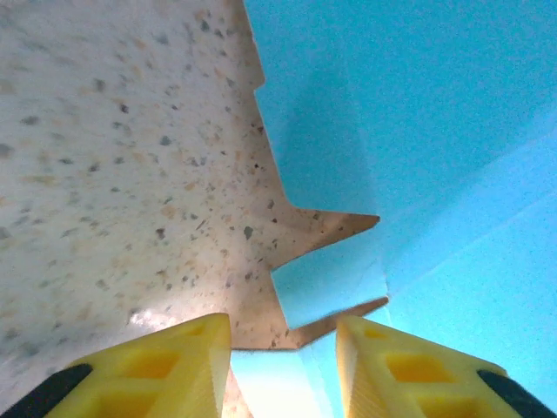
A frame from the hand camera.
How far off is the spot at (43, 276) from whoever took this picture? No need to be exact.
About 3 inches
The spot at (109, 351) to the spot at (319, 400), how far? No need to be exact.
About 4 inches
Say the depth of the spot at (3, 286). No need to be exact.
About 3 inches
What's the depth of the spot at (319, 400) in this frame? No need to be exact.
About 6 inches
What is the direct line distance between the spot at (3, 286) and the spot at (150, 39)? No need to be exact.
About 3 inches
